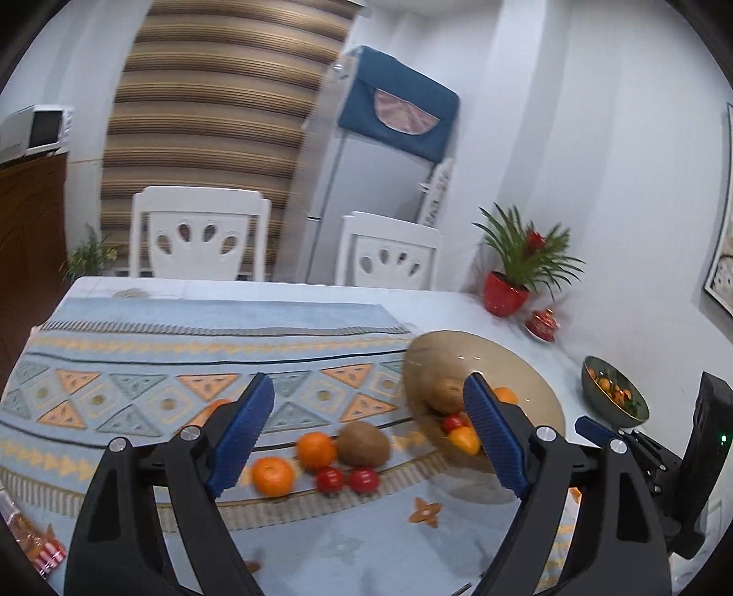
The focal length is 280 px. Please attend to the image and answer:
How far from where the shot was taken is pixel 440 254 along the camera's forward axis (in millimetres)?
1000

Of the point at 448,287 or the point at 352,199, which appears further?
the point at 352,199

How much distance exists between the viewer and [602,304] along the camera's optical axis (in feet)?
2.092

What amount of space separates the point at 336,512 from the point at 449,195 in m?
1.003

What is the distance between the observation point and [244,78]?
114.1cm

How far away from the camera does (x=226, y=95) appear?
114.9 centimetres

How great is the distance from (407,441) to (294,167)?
5.545 ft

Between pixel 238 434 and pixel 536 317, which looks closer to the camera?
pixel 238 434

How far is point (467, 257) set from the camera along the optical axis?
0.891 meters

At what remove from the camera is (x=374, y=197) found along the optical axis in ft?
3.965

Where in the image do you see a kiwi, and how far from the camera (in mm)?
(363, 445), 257 mm

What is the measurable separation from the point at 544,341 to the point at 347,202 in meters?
0.946

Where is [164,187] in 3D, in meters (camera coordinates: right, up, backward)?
(-0.479, 0.269, -0.501)

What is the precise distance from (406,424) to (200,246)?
1.993ft

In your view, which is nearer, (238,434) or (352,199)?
(238,434)

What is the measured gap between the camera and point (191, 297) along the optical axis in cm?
45.7

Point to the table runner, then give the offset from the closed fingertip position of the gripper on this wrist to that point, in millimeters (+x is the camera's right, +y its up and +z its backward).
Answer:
(183, 349), offset (-251, -29, -195)

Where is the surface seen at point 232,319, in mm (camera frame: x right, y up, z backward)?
(-224, -28, -431)

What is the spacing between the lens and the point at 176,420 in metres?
0.239
